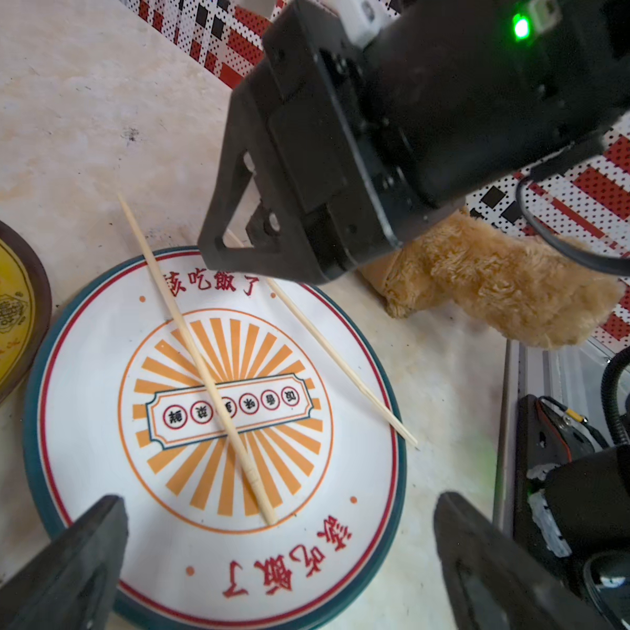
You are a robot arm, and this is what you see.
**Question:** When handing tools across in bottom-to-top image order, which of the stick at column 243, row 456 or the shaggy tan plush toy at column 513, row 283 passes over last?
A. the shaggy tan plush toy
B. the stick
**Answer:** A. the shaggy tan plush toy

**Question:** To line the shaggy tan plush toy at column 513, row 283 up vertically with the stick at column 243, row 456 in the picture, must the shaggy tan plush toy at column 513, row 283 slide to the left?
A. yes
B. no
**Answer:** A. yes

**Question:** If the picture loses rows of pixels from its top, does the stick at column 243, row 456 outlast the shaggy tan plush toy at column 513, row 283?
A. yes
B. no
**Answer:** A. yes

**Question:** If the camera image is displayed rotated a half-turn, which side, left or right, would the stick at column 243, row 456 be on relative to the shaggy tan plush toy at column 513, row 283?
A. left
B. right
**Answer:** B. right

